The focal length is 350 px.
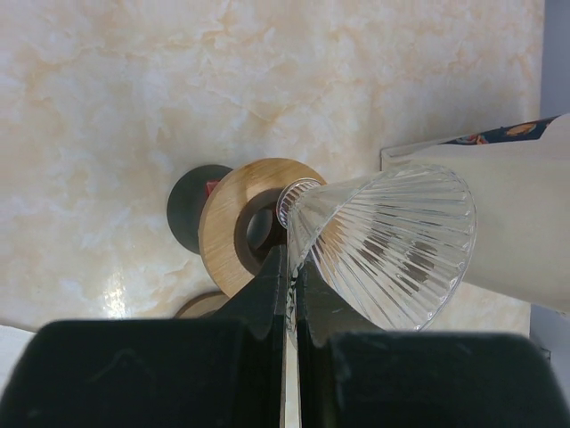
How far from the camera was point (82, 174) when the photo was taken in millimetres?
294

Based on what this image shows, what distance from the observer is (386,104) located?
0.444m

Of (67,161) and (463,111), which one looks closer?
(67,161)

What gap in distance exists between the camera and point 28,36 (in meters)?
0.267

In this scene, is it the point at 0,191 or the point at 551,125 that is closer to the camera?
the point at 0,191

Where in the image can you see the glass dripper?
(384, 244)

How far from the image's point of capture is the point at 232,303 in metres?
0.089

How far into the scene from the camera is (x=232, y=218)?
21.0 cm

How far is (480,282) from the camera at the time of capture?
38.1 centimetres

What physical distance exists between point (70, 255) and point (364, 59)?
379 mm

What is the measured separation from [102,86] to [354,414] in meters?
0.336

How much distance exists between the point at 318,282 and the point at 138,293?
0.273m

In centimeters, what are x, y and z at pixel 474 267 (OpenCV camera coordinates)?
(20.5, 5.9, 38.3)

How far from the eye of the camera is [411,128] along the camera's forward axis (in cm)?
46.9

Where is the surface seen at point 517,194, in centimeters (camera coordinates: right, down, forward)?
(21.7, -1.9, 32.8)

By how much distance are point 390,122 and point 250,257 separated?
0.316m

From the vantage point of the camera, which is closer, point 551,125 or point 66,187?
point 66,187

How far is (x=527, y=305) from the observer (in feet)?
2.175
